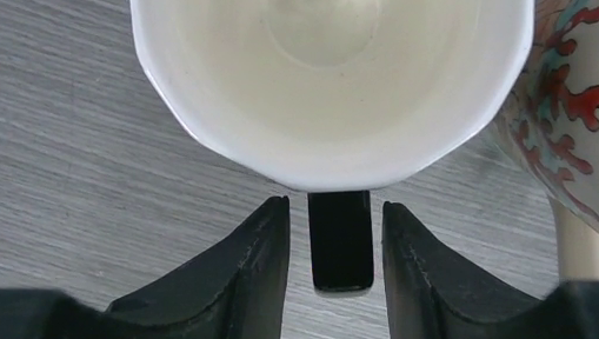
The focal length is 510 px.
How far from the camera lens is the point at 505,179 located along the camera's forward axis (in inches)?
8.72

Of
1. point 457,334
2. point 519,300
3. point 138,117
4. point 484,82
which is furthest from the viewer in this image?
point 138,117

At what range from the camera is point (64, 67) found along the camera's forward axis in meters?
0.215

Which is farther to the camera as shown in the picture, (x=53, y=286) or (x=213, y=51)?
(x=53, y=286)

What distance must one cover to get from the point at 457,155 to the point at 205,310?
171mm

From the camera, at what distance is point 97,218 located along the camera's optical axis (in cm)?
23.0

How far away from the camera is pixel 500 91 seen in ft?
0.320

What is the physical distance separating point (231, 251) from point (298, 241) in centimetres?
12.8

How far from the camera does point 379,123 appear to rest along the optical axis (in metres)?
0.110

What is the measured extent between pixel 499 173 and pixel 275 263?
0.137 meters

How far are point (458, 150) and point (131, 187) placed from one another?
0.143m

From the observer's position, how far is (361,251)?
132mm

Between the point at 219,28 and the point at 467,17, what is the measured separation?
5.6 centimetres

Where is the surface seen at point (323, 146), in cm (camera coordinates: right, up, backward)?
(0.5, 0.5, -10.8)

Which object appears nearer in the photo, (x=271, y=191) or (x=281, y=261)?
(x=281, y=261)

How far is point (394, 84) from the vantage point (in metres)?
0.120

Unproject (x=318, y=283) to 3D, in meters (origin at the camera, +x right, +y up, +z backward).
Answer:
(0.005, -0.030, -0.136)

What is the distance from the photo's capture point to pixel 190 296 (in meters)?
0.081

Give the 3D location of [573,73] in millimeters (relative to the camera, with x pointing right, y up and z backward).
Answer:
(63, 22, -111)

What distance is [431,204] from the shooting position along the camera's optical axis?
225mm

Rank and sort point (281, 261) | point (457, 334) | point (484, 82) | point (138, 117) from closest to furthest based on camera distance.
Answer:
point (457, 334) < point (484, 82) < point (281, 261) < point (138, 117)

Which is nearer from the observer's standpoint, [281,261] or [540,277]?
[281,261]
